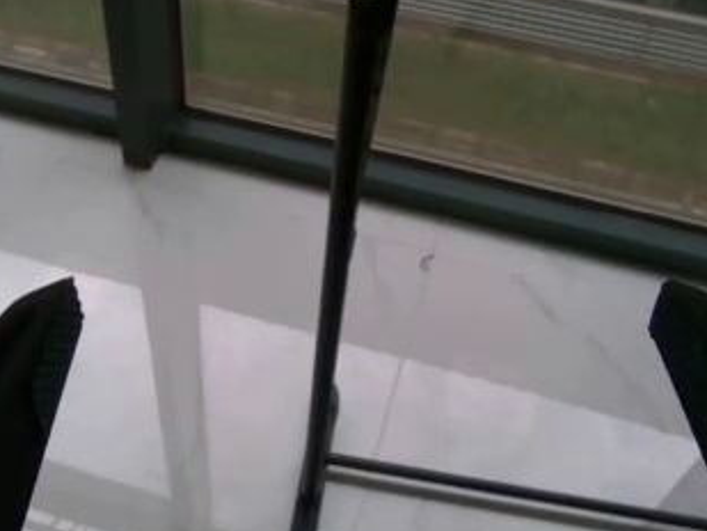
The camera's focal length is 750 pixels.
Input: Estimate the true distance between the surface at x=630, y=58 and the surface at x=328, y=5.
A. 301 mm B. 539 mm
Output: B. 539 mm
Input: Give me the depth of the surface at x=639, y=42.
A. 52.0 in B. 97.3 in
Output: A. 52.0 in
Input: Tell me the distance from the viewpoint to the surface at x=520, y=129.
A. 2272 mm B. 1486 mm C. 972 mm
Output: B. 1486 mm
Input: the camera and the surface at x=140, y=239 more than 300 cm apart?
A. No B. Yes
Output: A. No
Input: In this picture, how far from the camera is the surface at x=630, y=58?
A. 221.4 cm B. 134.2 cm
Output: B. 134.2 cm
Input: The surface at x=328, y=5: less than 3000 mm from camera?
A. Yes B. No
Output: A. Yes
